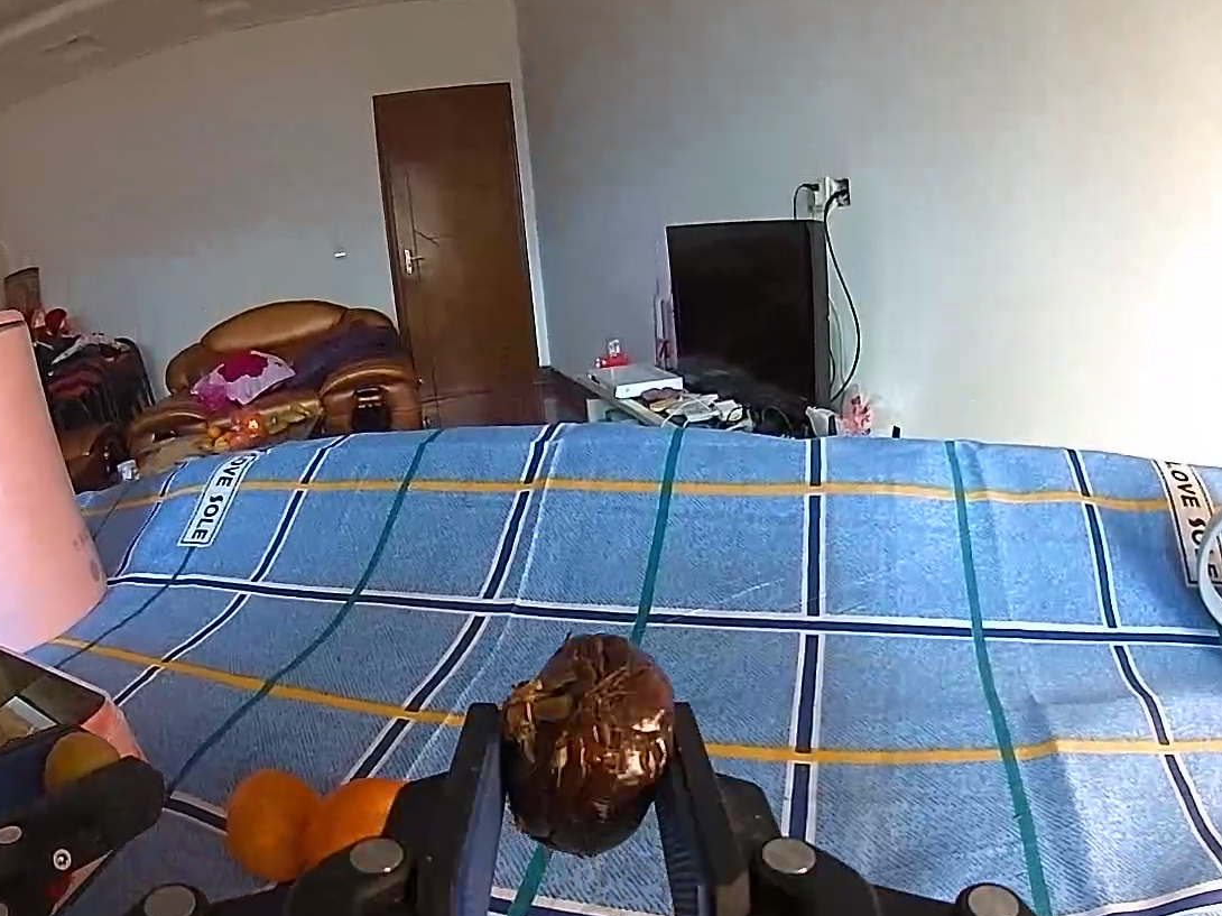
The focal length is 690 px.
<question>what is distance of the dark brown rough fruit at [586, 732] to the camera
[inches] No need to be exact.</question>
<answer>4 in.</answer>
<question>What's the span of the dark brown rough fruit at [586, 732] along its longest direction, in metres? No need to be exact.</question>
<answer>0.04 m.</answer>
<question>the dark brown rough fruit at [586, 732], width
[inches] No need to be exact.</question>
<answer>1 in.</answer>
